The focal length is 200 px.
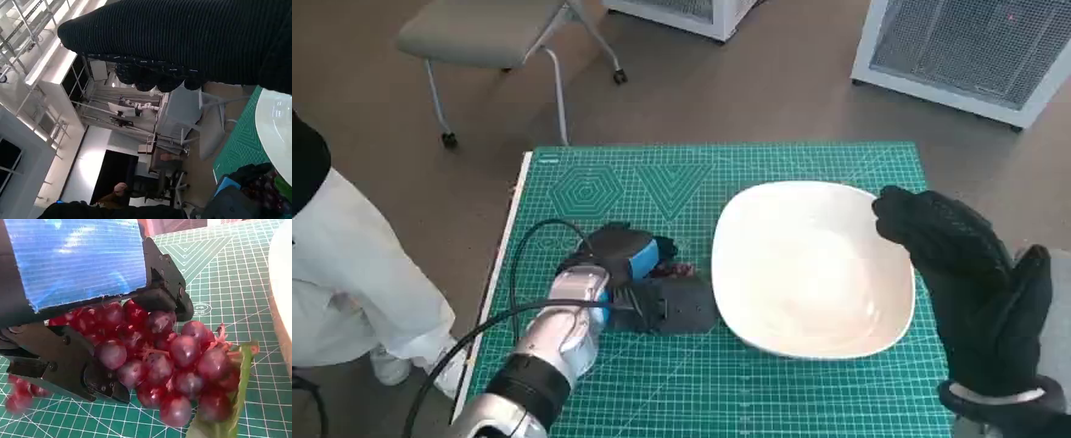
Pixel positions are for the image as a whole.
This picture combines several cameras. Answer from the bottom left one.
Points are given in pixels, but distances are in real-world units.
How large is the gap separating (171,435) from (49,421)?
0.092 metres

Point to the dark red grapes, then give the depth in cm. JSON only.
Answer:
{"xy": [162, 360], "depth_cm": 12.0}

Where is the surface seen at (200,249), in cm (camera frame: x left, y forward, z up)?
(-7.4, 27.6, 10.7)

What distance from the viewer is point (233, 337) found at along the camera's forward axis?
0.163m

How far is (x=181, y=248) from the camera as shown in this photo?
0.291 metres

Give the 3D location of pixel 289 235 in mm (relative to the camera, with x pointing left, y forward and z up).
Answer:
(-99, 139, 64)

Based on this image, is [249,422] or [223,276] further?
[223,276]

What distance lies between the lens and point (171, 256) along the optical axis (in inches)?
11.03

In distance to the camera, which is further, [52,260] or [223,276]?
[223,276]

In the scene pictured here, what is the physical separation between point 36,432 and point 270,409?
0.159 metres

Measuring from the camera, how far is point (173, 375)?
121 mm

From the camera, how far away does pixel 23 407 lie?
159 mm

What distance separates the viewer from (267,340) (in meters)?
0.154

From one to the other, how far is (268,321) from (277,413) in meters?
0.077

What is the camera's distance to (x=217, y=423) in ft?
0.362

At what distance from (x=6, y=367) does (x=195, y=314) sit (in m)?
0.195

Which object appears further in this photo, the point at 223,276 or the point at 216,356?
the point at 223,276

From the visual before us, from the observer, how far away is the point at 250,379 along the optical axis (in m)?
0.137
